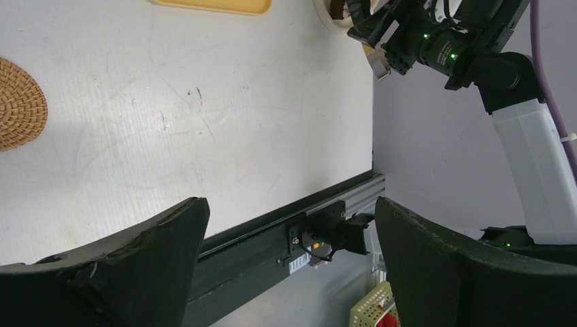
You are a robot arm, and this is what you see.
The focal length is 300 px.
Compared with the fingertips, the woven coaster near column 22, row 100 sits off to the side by 28.2 centimetres to the left.
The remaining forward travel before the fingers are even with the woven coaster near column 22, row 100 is 16.5 centimetres.
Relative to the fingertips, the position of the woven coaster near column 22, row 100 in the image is higher.
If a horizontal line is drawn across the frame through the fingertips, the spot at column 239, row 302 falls below it.
